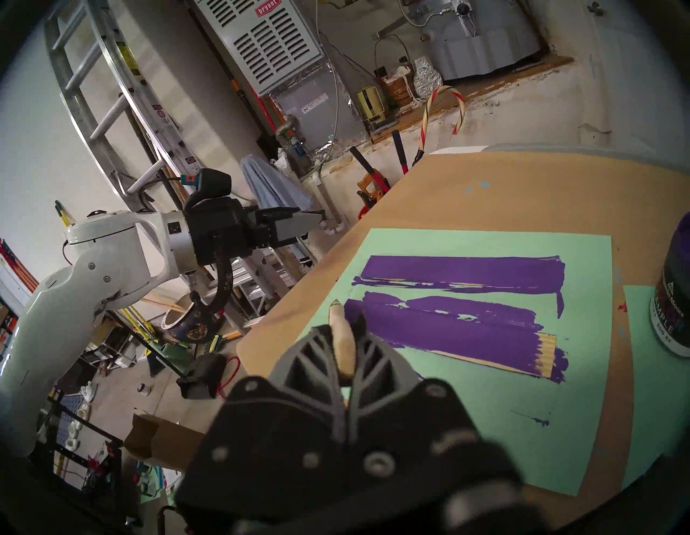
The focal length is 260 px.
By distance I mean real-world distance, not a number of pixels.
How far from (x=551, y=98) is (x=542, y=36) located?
0.409 m

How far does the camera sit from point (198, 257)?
29.4cm

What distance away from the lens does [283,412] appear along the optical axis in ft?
0.214

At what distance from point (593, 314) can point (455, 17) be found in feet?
4.841

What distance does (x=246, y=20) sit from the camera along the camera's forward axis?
3.023 ft

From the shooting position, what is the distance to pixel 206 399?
1.415 metres

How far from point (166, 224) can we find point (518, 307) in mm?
353

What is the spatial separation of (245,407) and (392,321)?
20.5 centimetres

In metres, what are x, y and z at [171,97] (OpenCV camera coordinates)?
(-0.811, -0.776, 1.092)

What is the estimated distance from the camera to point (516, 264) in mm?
234

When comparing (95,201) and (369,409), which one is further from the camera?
(95,201)

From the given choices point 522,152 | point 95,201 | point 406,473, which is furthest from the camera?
point 95,201

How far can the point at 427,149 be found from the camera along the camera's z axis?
1271 millimetres

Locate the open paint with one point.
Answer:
[673, 299]

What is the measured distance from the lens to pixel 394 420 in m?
0.063

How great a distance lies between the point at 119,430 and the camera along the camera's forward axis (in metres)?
1.559

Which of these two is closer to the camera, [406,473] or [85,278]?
[406,473]

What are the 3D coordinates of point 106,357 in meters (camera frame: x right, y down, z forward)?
(-2.247, 0.927, 2.102)
